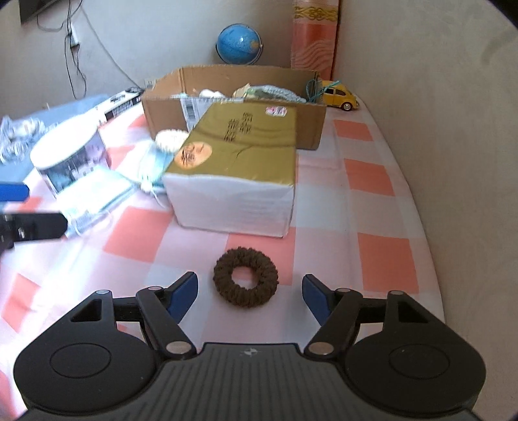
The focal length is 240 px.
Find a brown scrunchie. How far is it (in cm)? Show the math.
Position in the image: (238, 296)
Edge pixels: (215, 266), (276, 289)
Apparent span = sqrt((276 - 215)^2 + (289 - 266)^2) = 65 px
Real span: about 4.5 cm
Distance from the camera = focal length * real span / apparent span = 240 * 4.5 / 65 = 16.6 cm
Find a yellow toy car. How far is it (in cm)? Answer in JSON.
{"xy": [337, 95], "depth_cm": 35.6}
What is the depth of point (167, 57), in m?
1.05
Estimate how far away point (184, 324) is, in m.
0.15
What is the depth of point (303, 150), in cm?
28.0
